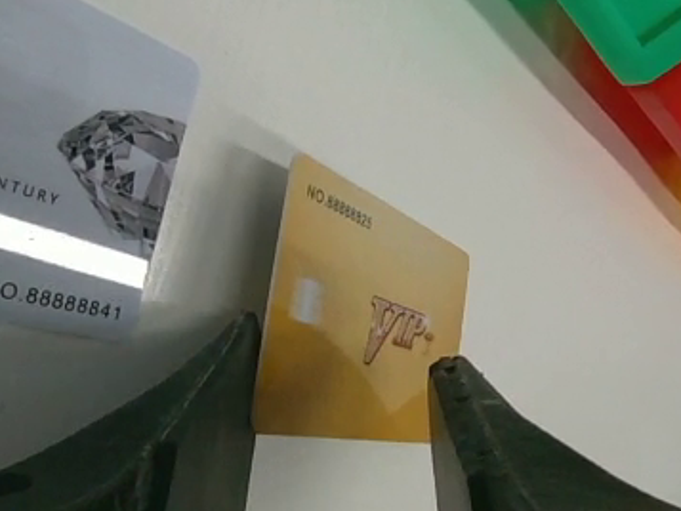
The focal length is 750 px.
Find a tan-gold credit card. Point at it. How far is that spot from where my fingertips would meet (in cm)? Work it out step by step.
Where the fingertips would meet: at (350, 374), depth ~ 14.9 cm
Tan-gold credit card: at (367, 304), depth ~ 16.2 cm
Ahead = object depth - fingertip depth = 16.2 - 14.9 = 1.3 cm
Right of the fingertips ~ 0.3 cm
Down from the fingertips ~ -1.4 cm
Distance = sqrt(ahead**2 + right**2 + down**2) = sqrt(1.3**2 + 0.3**2 + (-1.4)**2) = 1.9 cm
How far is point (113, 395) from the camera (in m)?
0.134
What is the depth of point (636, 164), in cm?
29.6
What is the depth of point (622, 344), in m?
0.304
